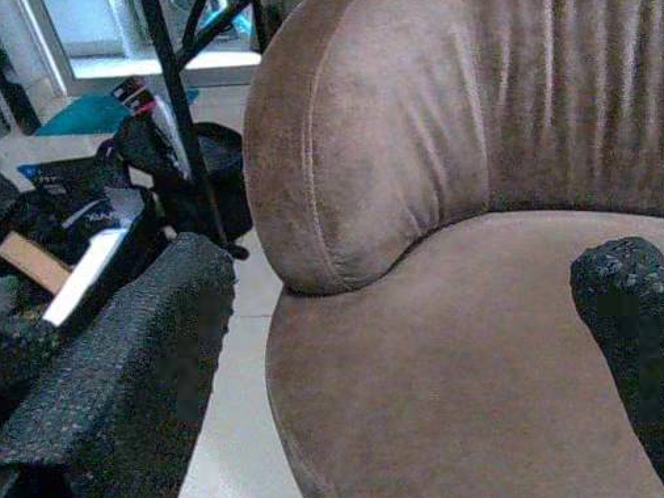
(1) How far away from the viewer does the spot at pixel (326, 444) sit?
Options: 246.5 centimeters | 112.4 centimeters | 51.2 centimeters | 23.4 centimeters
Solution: 51.2 centimeters
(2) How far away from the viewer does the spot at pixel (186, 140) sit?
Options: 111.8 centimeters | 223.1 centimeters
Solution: 111.8 centimeters
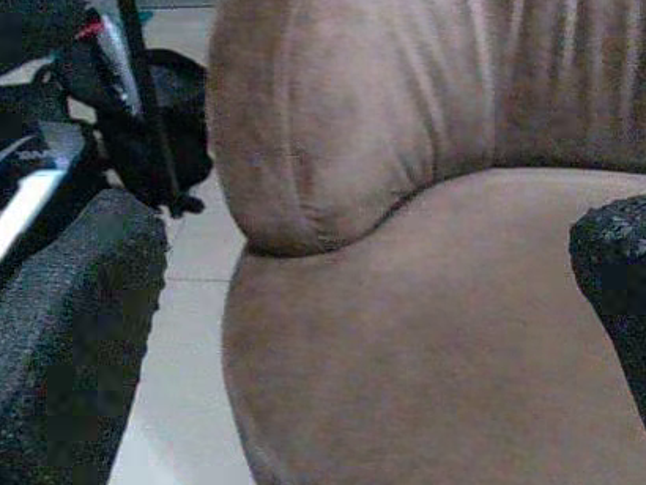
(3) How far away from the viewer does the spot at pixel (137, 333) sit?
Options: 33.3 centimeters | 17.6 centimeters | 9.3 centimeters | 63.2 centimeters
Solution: 9.3 centimeters
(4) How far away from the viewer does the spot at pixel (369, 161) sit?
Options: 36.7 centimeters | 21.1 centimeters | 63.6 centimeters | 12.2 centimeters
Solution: 63.6 centimeters
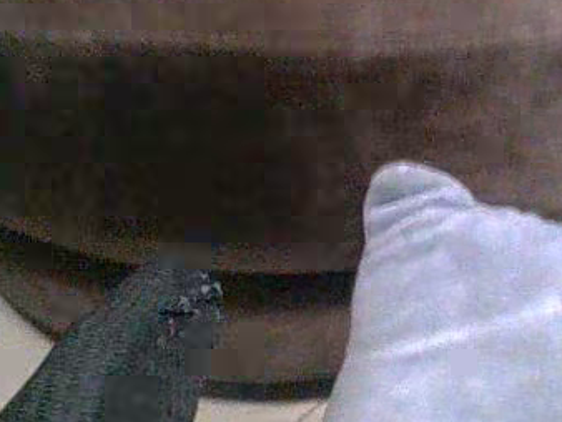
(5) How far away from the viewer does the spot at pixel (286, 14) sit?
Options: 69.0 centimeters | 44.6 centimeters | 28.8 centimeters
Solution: 28.8 centimeters
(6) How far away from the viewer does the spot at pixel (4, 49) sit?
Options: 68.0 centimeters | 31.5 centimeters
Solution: 31.5 centimeters
